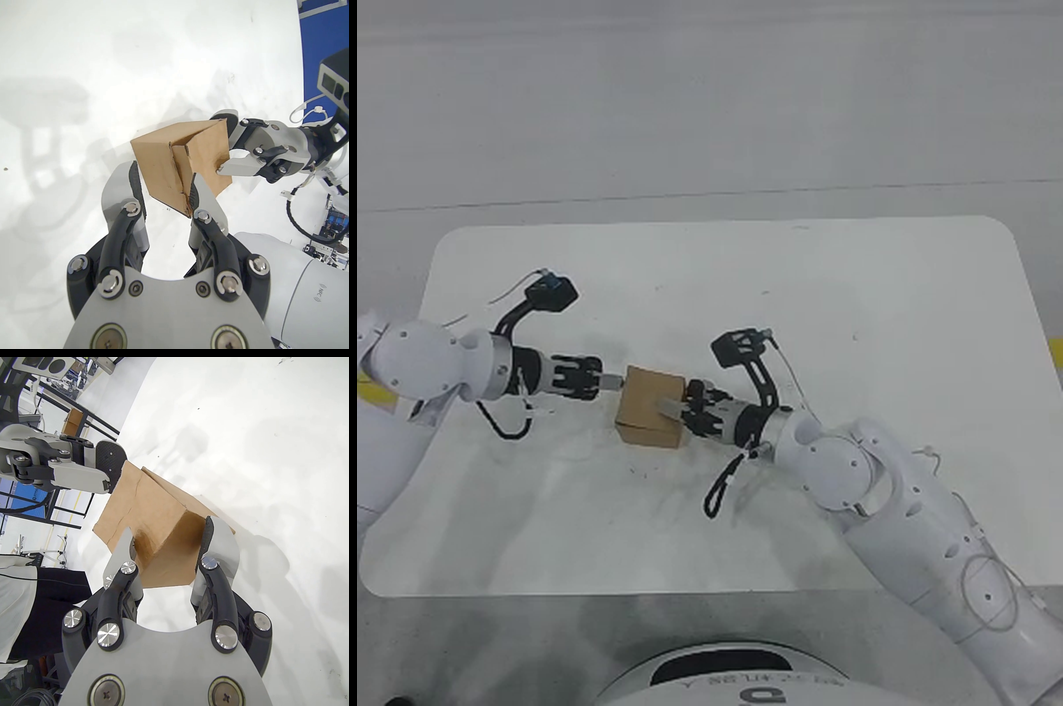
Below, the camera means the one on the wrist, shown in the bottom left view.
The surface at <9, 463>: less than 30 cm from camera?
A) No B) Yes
B

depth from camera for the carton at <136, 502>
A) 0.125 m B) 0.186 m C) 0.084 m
A

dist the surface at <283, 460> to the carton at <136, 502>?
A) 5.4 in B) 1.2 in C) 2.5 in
A

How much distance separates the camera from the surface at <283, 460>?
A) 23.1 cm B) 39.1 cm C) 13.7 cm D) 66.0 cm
C

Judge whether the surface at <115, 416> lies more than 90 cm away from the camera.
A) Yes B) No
A

